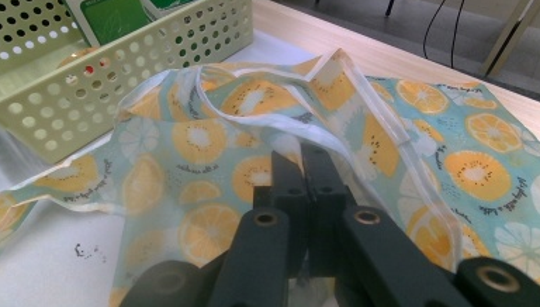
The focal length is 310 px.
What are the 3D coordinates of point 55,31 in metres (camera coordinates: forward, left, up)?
(0.398, 0.283, 0.160)

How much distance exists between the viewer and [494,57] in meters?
1.25

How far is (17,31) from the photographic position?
0.37 m

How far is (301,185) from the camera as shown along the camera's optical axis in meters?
0.09

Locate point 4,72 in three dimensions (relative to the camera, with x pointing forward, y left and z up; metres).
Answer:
(0.377, 0.332, 0.101)

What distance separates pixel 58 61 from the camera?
1.301ft

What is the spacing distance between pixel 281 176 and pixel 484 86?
0.35 meters

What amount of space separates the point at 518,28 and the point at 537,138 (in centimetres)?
117.1

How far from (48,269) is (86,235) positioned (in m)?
0.03

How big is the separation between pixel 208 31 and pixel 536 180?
1.080 feet

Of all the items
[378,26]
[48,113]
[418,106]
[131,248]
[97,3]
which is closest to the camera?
[131,248]

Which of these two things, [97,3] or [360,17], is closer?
[97,3]

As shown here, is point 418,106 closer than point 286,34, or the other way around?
point 418,106

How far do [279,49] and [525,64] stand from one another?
4.887ft

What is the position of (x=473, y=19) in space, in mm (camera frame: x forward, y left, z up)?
(1561, -1046, 691)

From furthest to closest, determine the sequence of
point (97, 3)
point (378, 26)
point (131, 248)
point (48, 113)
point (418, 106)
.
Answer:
point (378, 26) → point (97, 3) → point (418, 106) → point (48, 113) → point (131, 248)

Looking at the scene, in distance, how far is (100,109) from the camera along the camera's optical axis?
0.29m

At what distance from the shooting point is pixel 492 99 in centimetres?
31.8

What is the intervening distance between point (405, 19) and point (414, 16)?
5.6 cm

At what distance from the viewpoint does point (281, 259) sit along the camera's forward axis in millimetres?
59

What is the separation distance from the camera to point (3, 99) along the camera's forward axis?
0.23 m

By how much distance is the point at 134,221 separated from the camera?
0.740 feet
